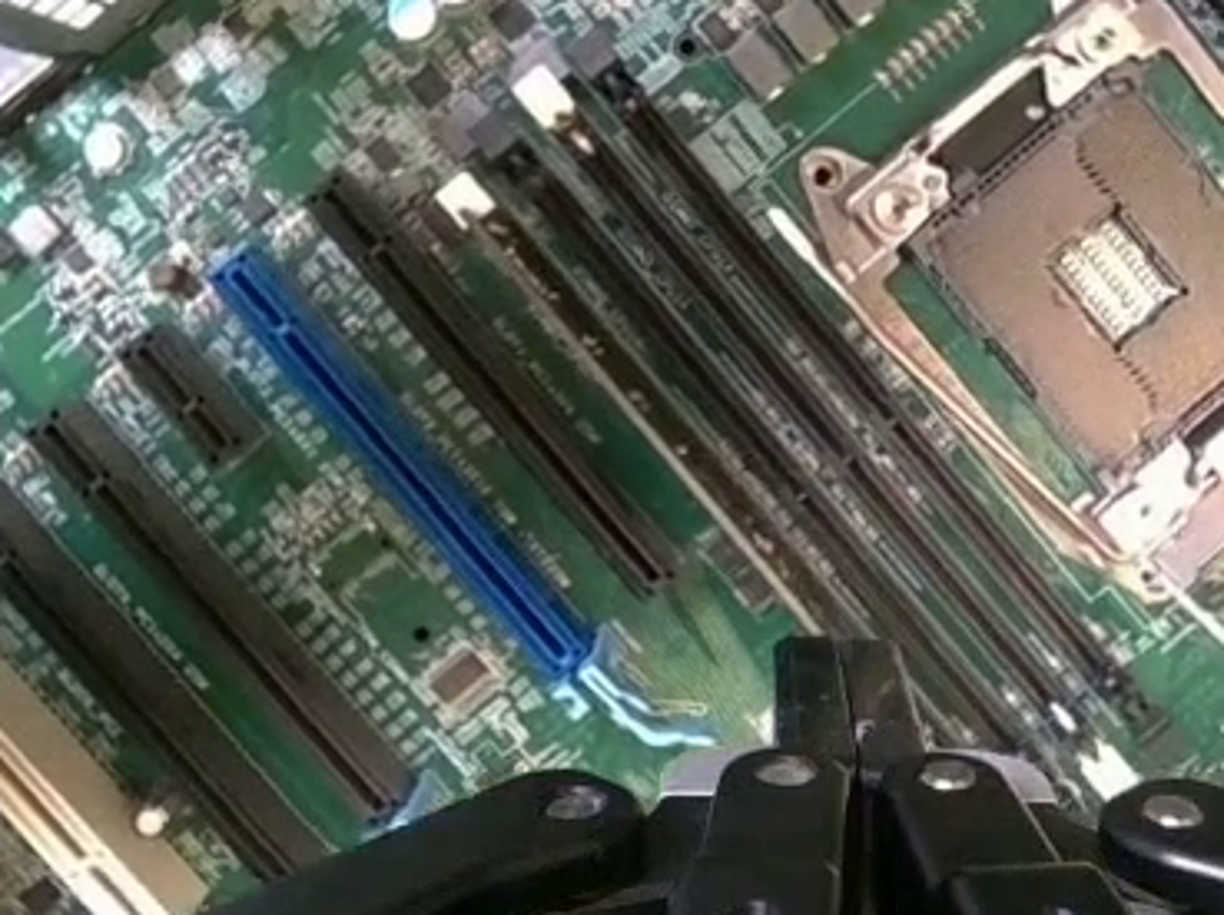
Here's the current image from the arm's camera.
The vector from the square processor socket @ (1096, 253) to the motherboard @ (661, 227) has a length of 8cm.
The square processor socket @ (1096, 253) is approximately 5cm in width.
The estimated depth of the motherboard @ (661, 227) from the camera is 22cm.
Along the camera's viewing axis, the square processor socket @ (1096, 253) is 23cm out.
